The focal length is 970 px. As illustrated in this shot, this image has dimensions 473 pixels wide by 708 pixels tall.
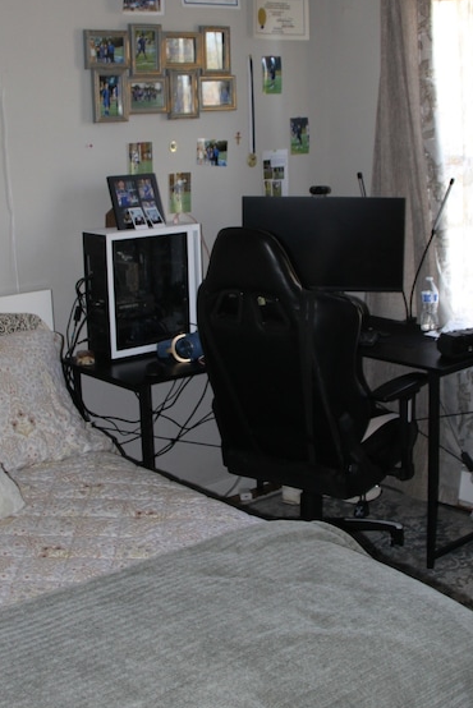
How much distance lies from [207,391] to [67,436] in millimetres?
1267

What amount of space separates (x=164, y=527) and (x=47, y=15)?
1950 mm

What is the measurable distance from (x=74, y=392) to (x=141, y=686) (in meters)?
1.85

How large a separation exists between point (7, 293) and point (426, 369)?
4.90ft

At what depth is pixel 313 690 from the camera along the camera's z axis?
5.92ft

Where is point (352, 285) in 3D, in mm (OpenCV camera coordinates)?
(448, -266, 3753)

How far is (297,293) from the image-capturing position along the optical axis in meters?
2.82

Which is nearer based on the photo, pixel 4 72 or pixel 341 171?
pixel 4 72

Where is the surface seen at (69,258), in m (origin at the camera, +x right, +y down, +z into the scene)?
(-0.62, -0.36, 3.65)

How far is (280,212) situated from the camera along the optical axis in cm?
380

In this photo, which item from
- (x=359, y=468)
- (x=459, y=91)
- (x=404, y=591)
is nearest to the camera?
(x=404, y=591)

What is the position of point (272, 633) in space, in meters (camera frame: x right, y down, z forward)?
(0.07, 0.54, 1.95)

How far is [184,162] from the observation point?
389cm

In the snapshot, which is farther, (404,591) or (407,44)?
(407,44)

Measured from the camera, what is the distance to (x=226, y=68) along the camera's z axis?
3.93 meters

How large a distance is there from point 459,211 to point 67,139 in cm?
153

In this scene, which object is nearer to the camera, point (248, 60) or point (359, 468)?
point (359, 468)

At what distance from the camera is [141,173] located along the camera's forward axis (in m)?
3.75

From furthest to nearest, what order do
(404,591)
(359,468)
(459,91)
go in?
(459,91)
(359,468)
(404,591)

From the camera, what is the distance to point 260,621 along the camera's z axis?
200 centimetres

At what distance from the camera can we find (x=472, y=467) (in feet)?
12.4

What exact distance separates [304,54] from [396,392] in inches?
69.2

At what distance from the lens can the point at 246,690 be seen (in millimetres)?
1786
